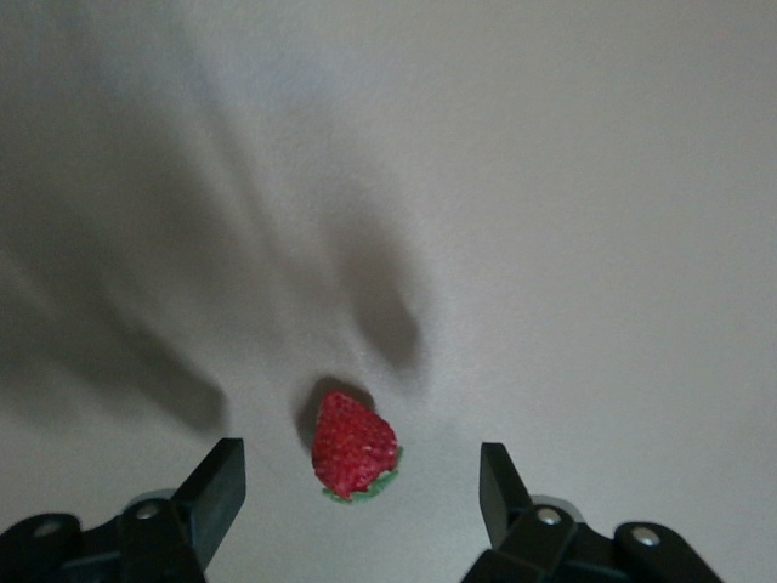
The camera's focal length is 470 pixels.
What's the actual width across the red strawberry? ~1.3 in
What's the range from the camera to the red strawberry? ~6.0 in
